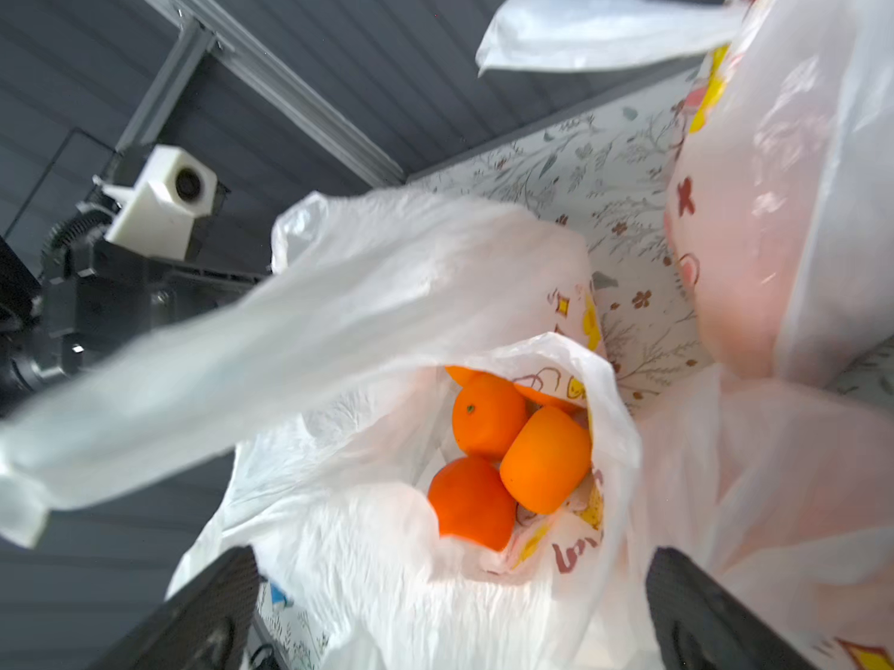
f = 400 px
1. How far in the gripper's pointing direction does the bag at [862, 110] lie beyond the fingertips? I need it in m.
Still 0.12 meters.
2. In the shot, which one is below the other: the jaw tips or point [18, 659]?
In the shot, point [18, 659] is below the jaw tips.
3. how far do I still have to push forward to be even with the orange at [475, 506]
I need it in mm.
About 164 millimeters.
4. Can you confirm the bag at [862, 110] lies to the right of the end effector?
yes
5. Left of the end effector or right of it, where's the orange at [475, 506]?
Should be right.
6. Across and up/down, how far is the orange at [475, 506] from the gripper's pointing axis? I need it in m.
It's 0.01 meters right and 0.16 meters down.
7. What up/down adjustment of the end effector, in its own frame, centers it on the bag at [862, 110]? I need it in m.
Go 0.09 meters up.
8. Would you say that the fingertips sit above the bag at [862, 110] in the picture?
No.
